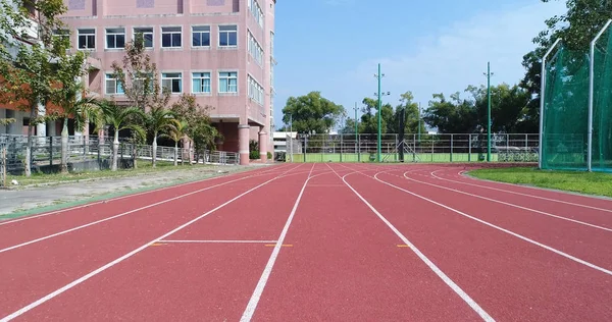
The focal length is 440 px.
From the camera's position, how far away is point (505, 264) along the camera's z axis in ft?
19.2

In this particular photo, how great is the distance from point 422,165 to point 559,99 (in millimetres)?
17062

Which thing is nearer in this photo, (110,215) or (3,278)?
(3,278)

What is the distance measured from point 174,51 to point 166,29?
2405 millimetres

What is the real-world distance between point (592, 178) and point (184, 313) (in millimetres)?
21417

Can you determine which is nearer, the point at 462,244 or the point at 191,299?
the point at 191,299

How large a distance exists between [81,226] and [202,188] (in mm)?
8876

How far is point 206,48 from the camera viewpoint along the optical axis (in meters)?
42.3

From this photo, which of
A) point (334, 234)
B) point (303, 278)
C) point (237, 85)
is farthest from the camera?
point (237, 85)

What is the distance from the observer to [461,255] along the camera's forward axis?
632 cm

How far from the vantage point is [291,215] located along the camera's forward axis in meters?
10.1

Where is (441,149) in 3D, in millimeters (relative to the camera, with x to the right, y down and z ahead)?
(18028, -1565, 58094)

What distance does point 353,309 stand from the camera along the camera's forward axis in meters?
4.21

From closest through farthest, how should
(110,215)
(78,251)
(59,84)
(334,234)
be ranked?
(78,251) < (334,234) < (110,215) < (59,84)

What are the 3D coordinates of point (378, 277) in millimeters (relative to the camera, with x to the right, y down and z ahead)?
(875, 1402, 5227)

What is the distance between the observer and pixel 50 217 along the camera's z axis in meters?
9.87

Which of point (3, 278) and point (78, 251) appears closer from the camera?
point (3, 278)

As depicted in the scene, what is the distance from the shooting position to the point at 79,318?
3.99 metres

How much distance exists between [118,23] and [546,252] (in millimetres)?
44806

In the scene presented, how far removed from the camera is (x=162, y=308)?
4238 mm

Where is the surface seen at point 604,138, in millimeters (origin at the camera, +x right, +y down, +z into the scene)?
(16763, -1289, 24469)

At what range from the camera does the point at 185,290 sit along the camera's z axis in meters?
4.74

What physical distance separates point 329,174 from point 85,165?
14.2m
